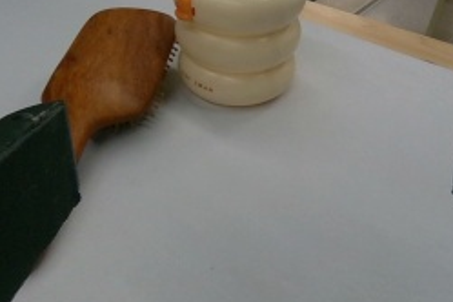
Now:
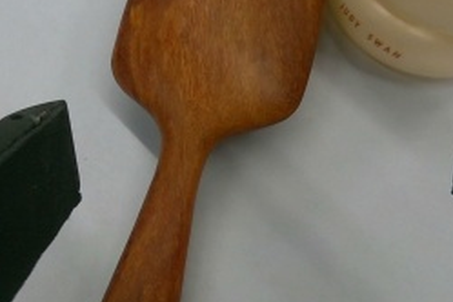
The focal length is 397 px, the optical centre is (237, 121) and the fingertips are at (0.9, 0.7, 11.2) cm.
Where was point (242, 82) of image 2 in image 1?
[111, 94]
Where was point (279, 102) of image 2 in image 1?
[132, 104]
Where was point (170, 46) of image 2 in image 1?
[73, 81]
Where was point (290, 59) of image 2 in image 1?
[140, 85]
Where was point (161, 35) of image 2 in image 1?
[69, 78]
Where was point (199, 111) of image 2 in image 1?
[85, 109]
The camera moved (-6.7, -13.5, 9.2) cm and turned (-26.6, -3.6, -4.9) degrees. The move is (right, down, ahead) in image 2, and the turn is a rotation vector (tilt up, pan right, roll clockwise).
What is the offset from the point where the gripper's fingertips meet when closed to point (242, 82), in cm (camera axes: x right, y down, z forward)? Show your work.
Match in image 1: (111, 94)
Lens distortion: small
Corrected for the turn = (111, 94) rotated by (26.6, 3.6, 4.9) degrees = (132, -122)
Parallax in y = -122 − 82 = -204 px
Pixels from centre = -122 − 121 = -243 px
Depth = (focal length × move down − pixels from centre × move ahead) ÷ parallax = (397 × (-13.5) − (-243) × 9.2) ÷ (-204) = (-5359.5 − (-2235.6)) ÷ (-204) = -3123.9 ÷ (-204) = 15.3 cm
Right of the camera = (x − centre x) × depth ÷ focal length = (242 − 237) × 15.3 ÷ 397 = 0.2 cm
Down from the camera = (y − centre y) × depth ÷ focal length = (82 − 121) × 15.3 ÷ 397 = -1.5 cm
Offset = (right, down, depth) − fingertips = (0.2, -1.5, 15.3) − (0.9, 0.7, 11.2) = (-0.7, -2.2, 4.1) cm
Between the fingers? no
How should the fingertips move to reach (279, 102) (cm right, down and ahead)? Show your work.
Match in image 1: (132, 104)
Lens distortion: small
Corrected for the turn = (132, 104) rotated by (26.6, 3.6, 4.9) degrees = (156, -107)
Parallax in y = -107 − 102 = -209 px
Pixels from centre = -107 − 121 = -228 px
Depth = (focal length × move down − pixels from centre × move ahead) ÷ parallax = (397 × (-13.5) − (-228) × 9.2) ÷ (-209) = (-5359.5 − (-2097.6)) ÷ (-209) = -3261.9 ÷ (-209) = 15.6 cm
Right of the camera = (x − centre x) × depth ÷ focal length = (279 − 237) × 15.6 ÷ 397 = 1.7 cm
Down from the camera = (y − centre y) × depth ÷ focal length = (102 − 121) × 15.6 ÷ 397 = -0.7 cm
Offset = (right, down, depth) − fingertips = (1.7, -0.7, 15.6) − (0.9, 0.7, 11.2) = (0.8, -1.4, 4.4) cm
Between the fingers? no
